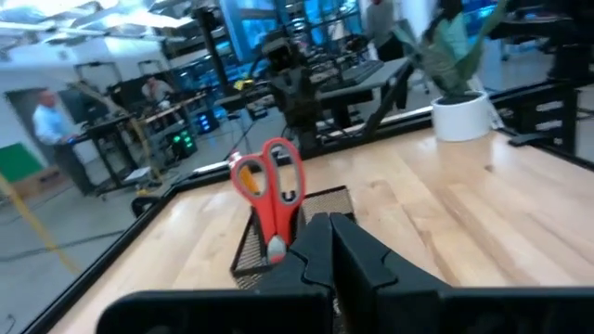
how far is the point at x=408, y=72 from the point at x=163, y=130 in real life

439.9 cm.

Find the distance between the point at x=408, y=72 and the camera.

64.8 cm.

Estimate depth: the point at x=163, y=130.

441.6 cm.

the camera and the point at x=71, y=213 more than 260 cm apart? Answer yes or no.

Yes.

